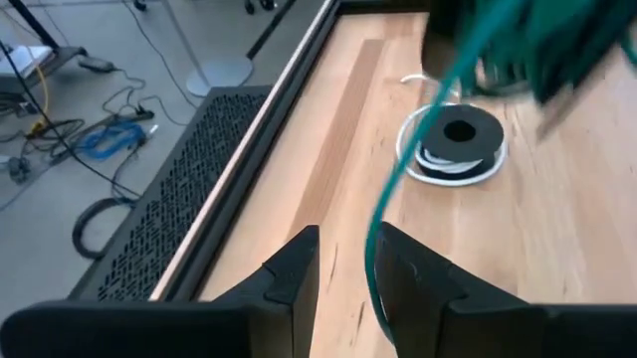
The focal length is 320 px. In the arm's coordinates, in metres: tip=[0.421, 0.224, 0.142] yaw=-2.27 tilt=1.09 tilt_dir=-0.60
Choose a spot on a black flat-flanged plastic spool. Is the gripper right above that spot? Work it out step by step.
Black flat-flanged plastic spool: at (463, 139)
Where the gripper would land: (374, 350)
Gap right in the image ≈ 0.096 m
Gap up in the image ≈ 0.156 m
Image right, in the arm's axes = (cos(yaw), sin(yaw)) = (cos(-2.27), sin(-2.27)) = (-0.644, -0.765)
Image up, in the arm's axes = (-sin(yaw), cos(yaw)) = (0.765, -0.644)
Move = gap right × image right + gap up × image up = 0.096 × (-0.644, -0.765) + 0.156 × (0.765, -0.644) = (0.058, -0.174) m
Target = tip + move = (0.421, 0.224) + (0.058, -0.174) = (0.479, 0.050) m
Distance to move = √(0.058² + (-0.174)²) = 0.183 m
Lined up (within 0.02 m)? 0.183 ≥ 0.02, so no
